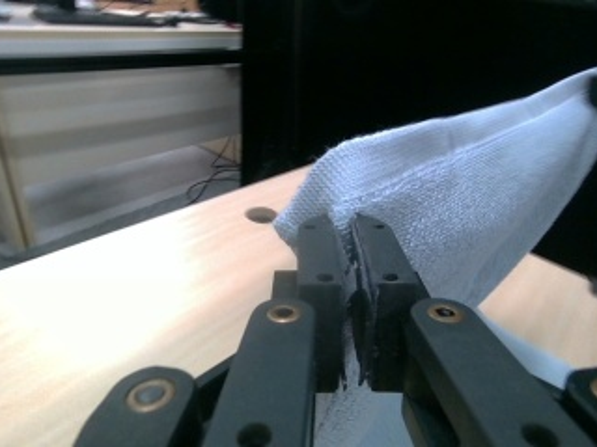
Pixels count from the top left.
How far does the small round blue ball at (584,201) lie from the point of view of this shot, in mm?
small round blue ball not visible
